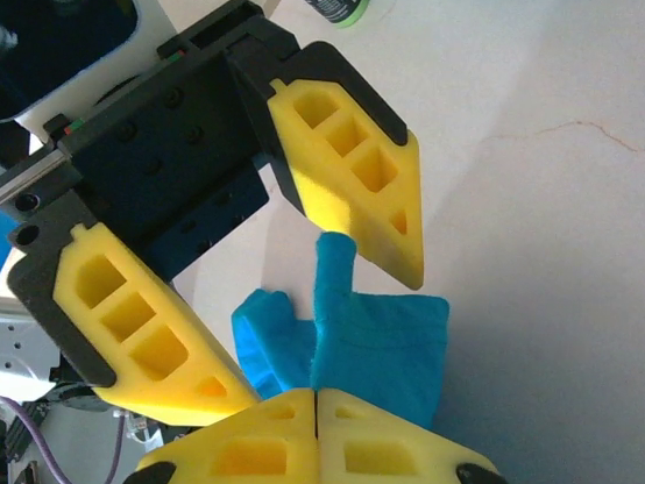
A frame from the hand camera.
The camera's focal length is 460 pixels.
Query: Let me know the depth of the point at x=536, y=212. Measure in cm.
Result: 30 cm
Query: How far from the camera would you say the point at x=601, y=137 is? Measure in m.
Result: 0.28 m
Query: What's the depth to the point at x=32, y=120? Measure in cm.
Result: 14 cm
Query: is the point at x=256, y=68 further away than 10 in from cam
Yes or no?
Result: No
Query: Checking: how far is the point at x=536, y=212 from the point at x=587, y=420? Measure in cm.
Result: 13 cm
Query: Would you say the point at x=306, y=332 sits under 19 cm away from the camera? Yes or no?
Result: No
